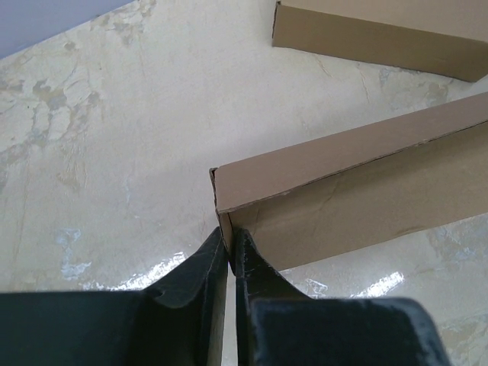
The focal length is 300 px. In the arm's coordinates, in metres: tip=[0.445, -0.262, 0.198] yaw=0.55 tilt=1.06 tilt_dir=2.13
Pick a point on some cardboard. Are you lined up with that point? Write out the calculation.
Cardboard: pixel (432, 36)
Where the gripper would land if lowered straight down: (243, 244)
Gap right in the image ≈ 0.204 m
Gap up in the image ≈ 0.216 m
Image right, in the arm's axes = (cos(yaw), sin(yaw)) = (cos(0.55), sin(0.55)) = (0.853, 0.523)
Image up, in the arm's axes = (-sin(yaw), cos(yaw)) = (-0.523, 0.853)
Move = gap right × image right + gap up × image up = 0.204 × (0.853, 0.523) + 0.216 × (-0.523, 0.853) = (0.061, 0.291) m
New position = tip + move = (0.445, -0.262) + (0.061, 0.291) = (0.506, 0.029) m
Distance to move = √(0.061² + 0.291²) = 0.297 m
Lined up (within 0.02 m)? 0.297 ≥ 0.02, so no
